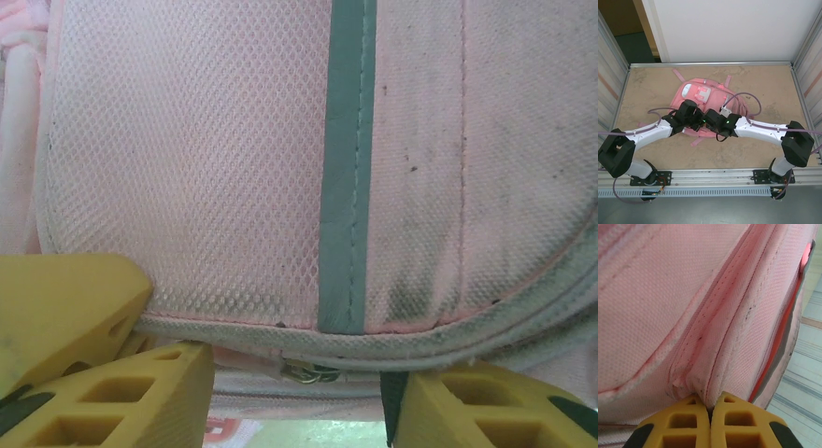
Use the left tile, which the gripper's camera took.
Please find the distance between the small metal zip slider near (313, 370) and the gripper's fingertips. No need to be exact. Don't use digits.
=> One centimetre
